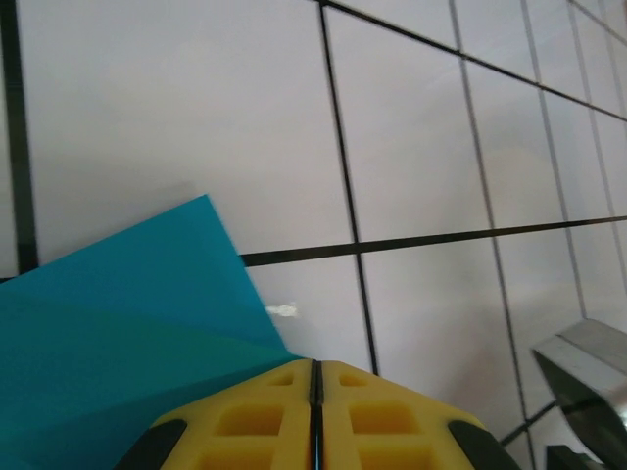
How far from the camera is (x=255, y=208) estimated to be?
0.121m

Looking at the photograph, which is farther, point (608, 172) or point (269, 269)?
point (608, 172)

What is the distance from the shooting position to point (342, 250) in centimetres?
14.0

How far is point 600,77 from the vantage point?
0.363m

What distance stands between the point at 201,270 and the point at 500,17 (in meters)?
0.261

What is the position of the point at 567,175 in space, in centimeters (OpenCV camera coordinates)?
(18.6, -4.5, 27.9)

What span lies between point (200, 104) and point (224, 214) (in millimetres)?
34

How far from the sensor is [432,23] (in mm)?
200

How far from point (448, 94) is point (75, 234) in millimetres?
181

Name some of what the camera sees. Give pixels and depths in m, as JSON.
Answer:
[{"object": "paper", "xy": [118, 322], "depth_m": 0.087}]

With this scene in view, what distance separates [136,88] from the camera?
105 mm

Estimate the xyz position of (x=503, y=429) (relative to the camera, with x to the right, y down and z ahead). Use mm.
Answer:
(92, 92, 184)

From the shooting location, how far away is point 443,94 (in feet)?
0.642

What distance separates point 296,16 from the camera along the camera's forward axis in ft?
0.471

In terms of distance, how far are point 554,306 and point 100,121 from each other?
255mm

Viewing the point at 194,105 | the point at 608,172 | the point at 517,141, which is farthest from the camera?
the point at 608,172

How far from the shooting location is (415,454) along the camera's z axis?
0.192 ft

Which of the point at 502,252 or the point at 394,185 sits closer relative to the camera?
the point at 394,185
